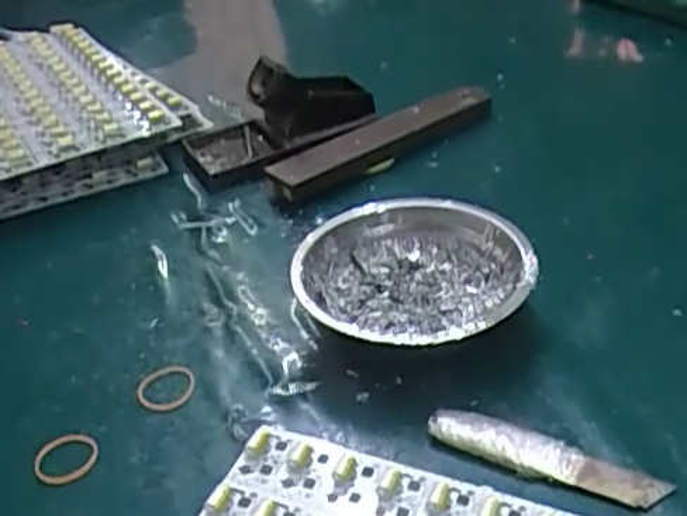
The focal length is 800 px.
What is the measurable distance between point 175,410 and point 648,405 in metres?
0.235

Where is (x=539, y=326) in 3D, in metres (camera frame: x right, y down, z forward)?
(0.107, 0.037, 0.436)

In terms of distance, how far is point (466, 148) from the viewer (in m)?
0.595

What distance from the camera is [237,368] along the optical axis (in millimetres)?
432

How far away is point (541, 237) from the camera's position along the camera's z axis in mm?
494

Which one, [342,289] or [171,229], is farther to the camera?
[171,229]

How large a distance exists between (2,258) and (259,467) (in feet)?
0.978

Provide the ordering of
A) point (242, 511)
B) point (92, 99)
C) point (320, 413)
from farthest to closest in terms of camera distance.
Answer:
point (92, 99)
point (320, 413)
point (242, 511)

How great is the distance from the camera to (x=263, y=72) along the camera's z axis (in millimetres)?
573

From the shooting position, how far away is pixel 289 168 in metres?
0.568

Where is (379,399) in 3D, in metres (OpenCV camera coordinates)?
(0.018, 0.072, 0.406)

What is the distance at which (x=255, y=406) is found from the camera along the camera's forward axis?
1.343 ft

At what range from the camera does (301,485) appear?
0.364m

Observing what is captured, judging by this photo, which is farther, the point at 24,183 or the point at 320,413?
the point at 24,183

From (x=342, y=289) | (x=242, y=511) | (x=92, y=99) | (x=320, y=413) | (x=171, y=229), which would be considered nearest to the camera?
(x=242, y=511)

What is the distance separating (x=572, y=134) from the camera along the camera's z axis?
59.5 cm

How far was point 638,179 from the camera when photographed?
1.778ft

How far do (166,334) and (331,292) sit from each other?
0.102 metres

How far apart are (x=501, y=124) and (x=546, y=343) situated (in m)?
0.252

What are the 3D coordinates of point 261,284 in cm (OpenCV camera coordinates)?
(-5.1, 1.6, 49.4)

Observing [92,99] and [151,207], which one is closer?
[151,207]

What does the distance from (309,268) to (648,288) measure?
0.191 meters

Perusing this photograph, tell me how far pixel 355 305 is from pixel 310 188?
12.9cm
